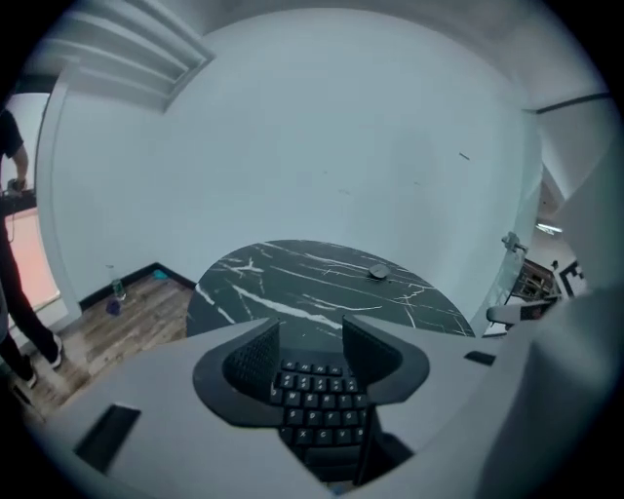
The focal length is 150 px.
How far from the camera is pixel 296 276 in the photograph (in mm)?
421

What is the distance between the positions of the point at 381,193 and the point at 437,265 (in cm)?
57.3

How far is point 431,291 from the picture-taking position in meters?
0.46

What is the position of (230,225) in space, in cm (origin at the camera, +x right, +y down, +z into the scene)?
(-52.7, -14.3, 88.7)

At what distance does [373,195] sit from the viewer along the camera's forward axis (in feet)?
2.33

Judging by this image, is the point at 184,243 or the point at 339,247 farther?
the point at 184,243

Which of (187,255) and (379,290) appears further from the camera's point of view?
(187,255)

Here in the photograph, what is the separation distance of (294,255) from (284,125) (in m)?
0.72

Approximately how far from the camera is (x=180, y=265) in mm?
1082

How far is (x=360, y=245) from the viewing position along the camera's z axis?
0.79 m

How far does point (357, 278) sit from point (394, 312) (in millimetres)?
169

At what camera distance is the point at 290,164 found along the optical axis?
0.73m

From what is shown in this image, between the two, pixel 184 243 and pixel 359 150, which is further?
pixel 184 243

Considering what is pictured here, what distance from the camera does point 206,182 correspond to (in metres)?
0.83

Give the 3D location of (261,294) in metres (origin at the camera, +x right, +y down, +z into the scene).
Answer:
(-0.111, 0.106, 0.311)

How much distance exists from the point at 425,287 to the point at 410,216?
1.301 ft

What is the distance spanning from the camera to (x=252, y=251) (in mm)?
512

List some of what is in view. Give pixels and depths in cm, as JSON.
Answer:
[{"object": "plain pale wall", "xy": [321, 135], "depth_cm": 66.3}]
